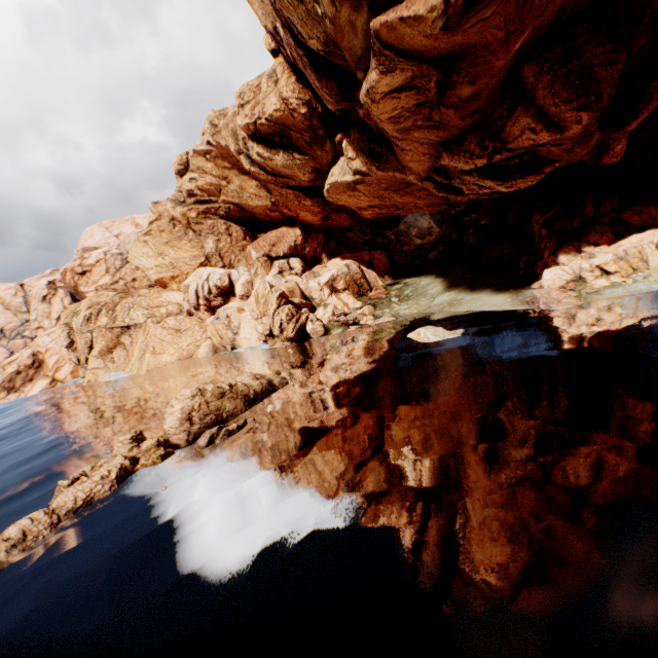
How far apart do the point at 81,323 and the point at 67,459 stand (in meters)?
46.5

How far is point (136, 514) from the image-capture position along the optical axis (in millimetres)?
12961

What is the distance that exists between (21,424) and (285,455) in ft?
130

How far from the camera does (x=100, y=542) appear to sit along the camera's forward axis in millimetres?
11859

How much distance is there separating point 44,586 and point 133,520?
109 inches

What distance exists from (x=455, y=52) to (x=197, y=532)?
2641 cm

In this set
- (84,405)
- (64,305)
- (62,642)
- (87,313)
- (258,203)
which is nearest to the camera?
(62,642)

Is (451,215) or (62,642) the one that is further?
(451,215)

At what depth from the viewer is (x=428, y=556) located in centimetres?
793

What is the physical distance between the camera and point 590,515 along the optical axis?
785cm

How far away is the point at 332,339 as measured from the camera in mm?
36969

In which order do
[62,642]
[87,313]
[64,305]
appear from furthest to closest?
[64,305], [87,313], [62,642]

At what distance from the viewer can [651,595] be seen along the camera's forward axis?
19.6ft

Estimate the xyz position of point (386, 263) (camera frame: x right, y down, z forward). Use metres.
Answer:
(9.48, -10.85, 54.69)

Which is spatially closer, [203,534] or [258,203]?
[203,534]

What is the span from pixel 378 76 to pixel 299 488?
23277 millimetres

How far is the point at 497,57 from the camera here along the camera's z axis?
19406 mm

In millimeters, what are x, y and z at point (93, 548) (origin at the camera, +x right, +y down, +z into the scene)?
(-8337, 7756, 11625)

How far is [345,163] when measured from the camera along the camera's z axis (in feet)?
123

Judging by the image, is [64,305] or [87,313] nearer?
[87,313]

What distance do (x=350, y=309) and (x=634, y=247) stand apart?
1127 inches

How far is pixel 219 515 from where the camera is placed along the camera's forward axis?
11.5 m

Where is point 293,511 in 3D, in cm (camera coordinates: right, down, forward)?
(-116, 596, 1075)
